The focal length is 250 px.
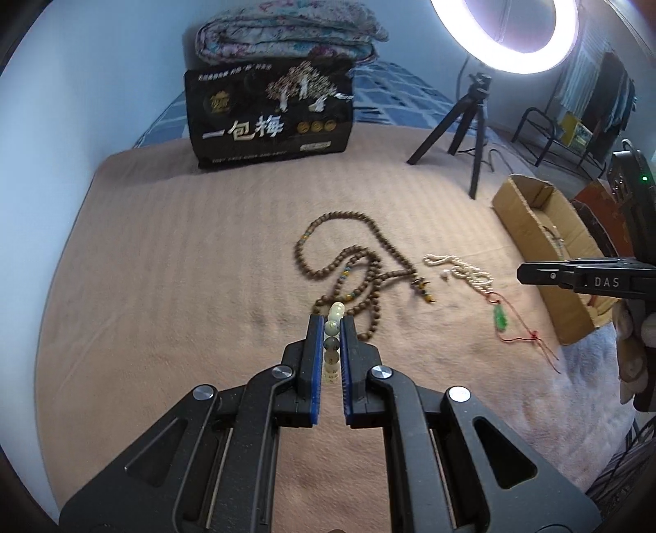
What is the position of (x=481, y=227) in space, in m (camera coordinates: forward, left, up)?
(0.315, -0.220, 0.046)

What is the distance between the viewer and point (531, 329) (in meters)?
0.223

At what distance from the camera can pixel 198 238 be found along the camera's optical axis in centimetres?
25.8

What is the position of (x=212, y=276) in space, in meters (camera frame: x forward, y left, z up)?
(0.233, 0.116, -0.018)

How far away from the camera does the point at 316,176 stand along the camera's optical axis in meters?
0.338

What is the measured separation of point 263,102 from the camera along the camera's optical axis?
0.285 m

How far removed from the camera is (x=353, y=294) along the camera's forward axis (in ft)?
0.769

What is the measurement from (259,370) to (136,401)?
127 mm

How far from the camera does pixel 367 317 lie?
0.736 feet

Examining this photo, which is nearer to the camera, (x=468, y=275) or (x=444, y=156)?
(x=468, y=275)

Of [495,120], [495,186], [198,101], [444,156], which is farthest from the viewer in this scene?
[495,120]

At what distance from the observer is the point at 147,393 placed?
156 millimetres

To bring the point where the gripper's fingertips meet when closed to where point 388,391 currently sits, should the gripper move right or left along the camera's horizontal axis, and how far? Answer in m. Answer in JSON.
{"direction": "right", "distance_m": 0.019}

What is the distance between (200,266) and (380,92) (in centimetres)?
74.4

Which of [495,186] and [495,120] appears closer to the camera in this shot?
[495,186]

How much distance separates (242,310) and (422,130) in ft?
1.658

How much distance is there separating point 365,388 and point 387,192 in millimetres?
297

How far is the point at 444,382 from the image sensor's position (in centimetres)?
19.0

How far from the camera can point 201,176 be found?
1.053ft

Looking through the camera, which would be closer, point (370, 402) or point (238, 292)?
point (370, 402)

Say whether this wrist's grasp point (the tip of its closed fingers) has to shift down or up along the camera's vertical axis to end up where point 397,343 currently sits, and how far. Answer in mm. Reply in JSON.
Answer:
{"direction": "down", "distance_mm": 41}

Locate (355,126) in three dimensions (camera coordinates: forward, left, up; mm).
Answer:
(441, -50, 256)

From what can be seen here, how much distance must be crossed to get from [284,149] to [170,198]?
0.178 m

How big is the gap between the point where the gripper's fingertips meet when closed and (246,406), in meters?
0.073

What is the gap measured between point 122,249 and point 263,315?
20.7 centimetres

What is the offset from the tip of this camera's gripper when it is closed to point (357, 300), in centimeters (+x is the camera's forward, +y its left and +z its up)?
(10.4, -2.7, -0.4)

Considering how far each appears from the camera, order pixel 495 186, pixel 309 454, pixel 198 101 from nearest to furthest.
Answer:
pixel 309 454
pixel 198 101
pixel 495 186
